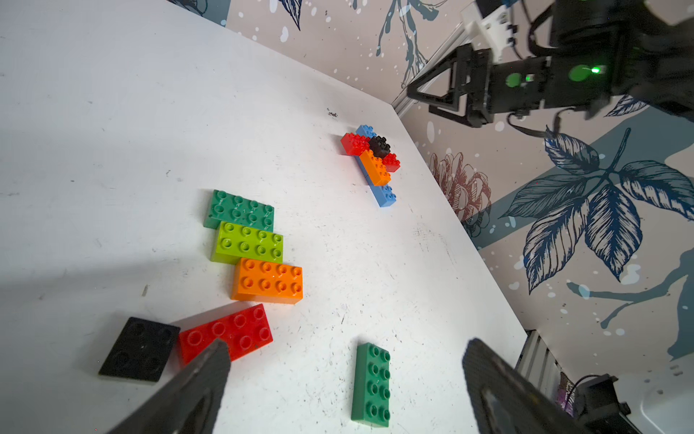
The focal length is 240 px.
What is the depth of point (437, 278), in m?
0.455
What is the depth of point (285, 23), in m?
0.504
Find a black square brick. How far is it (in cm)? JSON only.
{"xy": [141, 349], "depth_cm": 15.5}
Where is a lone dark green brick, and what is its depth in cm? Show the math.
Position in the image: (371, 383)
Edge pixels: (354, 383), (389, 386)
Span in pixels = √((389 - 354)² + (386 - 383)²) = 35 px
Physical span ≈ 3.6 cm
Distance from the camera = focal length × physical span / span in pixels = 240 × 3.6 / 35 = 24.7 cm
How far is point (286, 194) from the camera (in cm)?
32.5
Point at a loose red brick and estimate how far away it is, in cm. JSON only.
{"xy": [240, 330], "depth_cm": 19.7}
